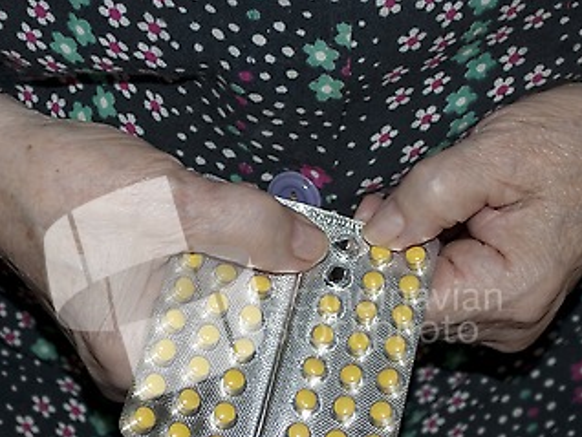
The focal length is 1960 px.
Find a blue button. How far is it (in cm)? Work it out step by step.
Position in the image: (295, 189)
Edge pixels: (271, 181), (321, 198)
Span in the image = √((321 − 271)² + (198 − 181)²) = 53 px
Actual span ≈ 1.9 cm
Distance from the camera = focal length × actual span ÷ span in the image = 1960 × 1.9 ÷ 53 = 70.3 cm
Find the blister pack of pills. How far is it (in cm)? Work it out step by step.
Position in the image: (286, 366)
Edge pixels: (125, 436), (425, 304)
Span in the image = √((425 − 125)² + (436 − 304)²) = 328 px
Actual span ≈ 10.9 cm
Distance from the camera = focal length × actual span ÷ span in the image = 1960 × 10.9 ÷ 328 = 65.1 cm
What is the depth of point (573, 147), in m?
0.678
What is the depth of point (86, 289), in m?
0.661
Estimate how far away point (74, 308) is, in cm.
66.7
